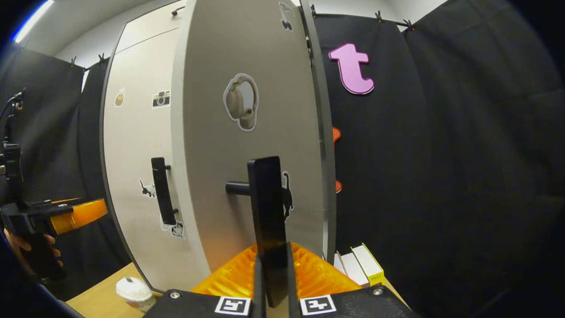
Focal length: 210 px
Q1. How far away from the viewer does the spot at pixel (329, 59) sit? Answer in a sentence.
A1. The camera's distance to the spot at pixel (329, 59) comes out to 54.3cm.

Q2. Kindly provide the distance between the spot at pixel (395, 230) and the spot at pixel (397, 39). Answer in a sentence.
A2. The 3D distance between the spot at pixel (395, 230) and the spot at pixel (397, 39) comes to 77.2cm.

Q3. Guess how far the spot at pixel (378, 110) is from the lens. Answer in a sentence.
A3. From where the picture was taken, the spot at pixel (378, 110) is about 55.3cm away.

